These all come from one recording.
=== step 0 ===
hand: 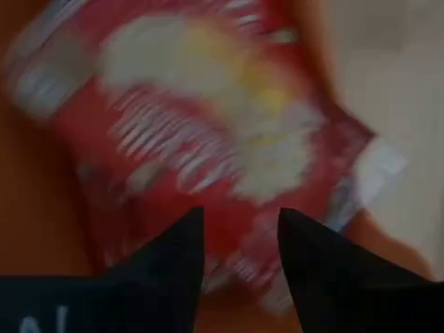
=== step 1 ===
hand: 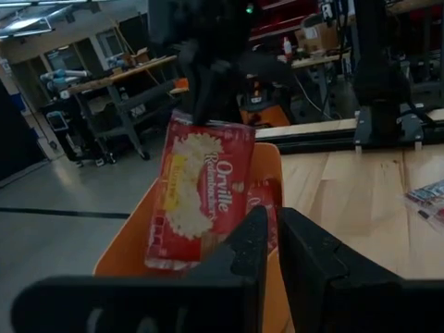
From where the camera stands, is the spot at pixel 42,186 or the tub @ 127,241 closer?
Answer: The tub @ 127,241
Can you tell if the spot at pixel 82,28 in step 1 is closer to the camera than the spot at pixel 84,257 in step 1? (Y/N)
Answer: N
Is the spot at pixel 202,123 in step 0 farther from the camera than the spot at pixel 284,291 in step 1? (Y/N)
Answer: N
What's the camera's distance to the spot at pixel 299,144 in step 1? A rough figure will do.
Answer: 67 cm
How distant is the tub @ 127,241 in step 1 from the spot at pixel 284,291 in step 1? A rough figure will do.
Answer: 18 cm
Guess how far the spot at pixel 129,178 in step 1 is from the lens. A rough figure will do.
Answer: 315 cm
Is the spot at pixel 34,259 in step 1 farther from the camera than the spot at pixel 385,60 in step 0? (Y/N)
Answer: Y
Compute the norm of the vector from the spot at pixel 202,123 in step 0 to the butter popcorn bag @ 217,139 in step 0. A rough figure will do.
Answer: 1 cm
